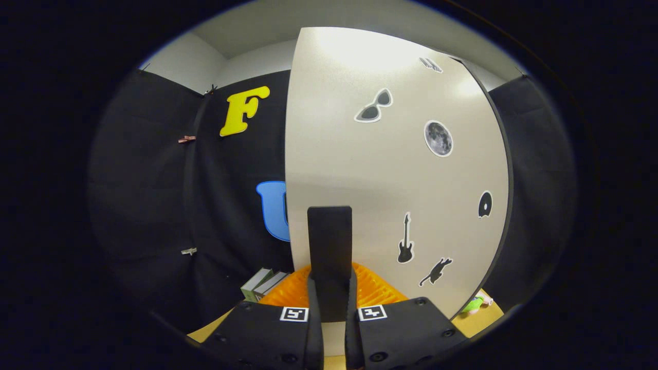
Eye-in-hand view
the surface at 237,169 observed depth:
0.70 meters
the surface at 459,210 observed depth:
0.16 meters
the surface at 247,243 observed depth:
0.70 meters
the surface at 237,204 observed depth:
0.72 meters
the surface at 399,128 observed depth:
0.16 meters
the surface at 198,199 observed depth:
0.72 meters
